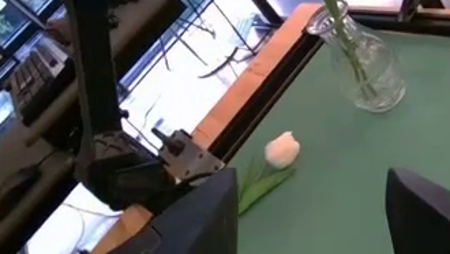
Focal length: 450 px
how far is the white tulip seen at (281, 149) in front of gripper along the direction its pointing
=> 16 in.
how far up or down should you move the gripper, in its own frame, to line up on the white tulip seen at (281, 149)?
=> Down: 7 in.
